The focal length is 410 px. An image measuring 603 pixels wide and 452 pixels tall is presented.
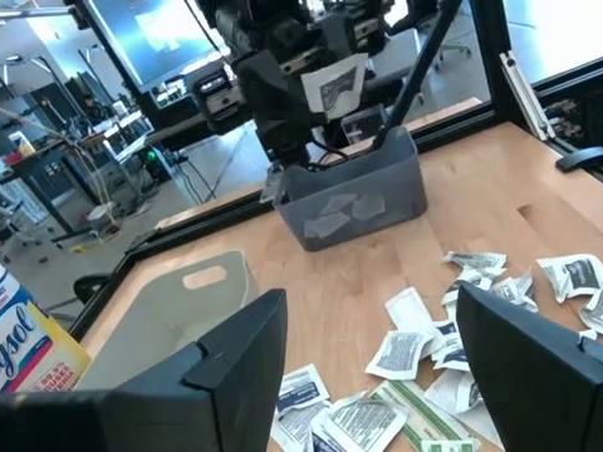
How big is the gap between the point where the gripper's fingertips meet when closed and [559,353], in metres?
0.050

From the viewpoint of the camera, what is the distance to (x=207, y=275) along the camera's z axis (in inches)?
18.92

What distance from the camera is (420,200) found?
49.8 cm

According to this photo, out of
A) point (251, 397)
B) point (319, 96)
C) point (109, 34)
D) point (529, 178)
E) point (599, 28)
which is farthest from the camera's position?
point (599, 28)

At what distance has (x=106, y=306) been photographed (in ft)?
2.235

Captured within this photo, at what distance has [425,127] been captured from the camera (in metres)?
0.709

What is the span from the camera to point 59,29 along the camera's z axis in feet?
15.679

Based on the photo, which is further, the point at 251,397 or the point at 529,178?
the point at 529,178

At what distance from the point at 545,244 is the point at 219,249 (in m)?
0.484

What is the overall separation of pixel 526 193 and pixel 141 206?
426.9 cm

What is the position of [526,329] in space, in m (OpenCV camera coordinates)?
(0.043, 0.020, 0.075)

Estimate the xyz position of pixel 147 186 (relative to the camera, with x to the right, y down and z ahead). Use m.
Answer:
(-1.710, -0.440, 4.673)

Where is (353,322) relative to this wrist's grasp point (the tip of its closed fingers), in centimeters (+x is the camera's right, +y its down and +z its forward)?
(3.3, 7.4, 28.8)

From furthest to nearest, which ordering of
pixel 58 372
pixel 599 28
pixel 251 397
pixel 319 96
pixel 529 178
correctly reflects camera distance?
pixel 599 28
pixel 529 178
pixel 58 372
pixel 319 96
pixel 251 397

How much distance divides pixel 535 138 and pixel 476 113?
0.150m

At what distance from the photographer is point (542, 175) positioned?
0.465m

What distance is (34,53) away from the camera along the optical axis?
15.397 ft

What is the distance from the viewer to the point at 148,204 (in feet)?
13.816

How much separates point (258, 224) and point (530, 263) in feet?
1.476

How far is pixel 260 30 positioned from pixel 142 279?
507 mm

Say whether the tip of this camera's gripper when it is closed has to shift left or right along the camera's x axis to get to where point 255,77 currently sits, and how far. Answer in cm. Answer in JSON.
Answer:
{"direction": "left", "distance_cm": 5.4}

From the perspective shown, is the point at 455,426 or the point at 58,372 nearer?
the point at 455,426

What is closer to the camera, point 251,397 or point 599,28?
point 251,397

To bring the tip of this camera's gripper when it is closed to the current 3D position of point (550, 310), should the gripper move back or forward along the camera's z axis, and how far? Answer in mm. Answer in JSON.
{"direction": "forward", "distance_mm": 197}

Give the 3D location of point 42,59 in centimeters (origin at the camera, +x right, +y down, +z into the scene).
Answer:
(-279.1, -179.6, 458.2)

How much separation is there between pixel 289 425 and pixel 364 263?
0.685ft

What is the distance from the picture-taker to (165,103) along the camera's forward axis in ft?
3.773
